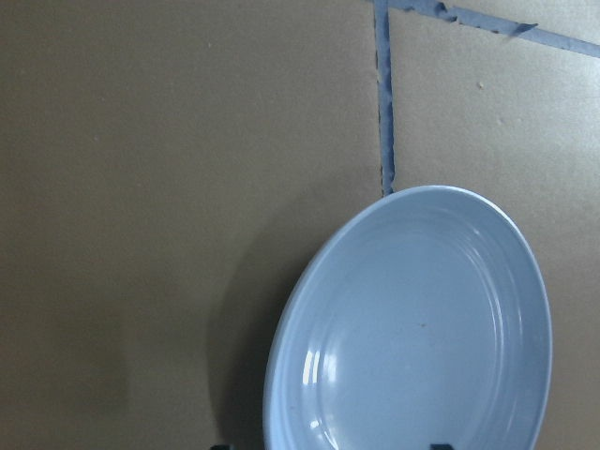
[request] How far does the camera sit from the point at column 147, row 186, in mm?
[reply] Roughly 176 mm.
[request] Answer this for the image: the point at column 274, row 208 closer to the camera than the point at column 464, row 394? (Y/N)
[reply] Y.
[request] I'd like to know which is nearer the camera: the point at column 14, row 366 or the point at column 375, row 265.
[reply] The point at column 14, row 366.
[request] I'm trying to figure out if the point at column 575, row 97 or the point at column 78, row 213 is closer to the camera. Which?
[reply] The point at column 78, row 213.
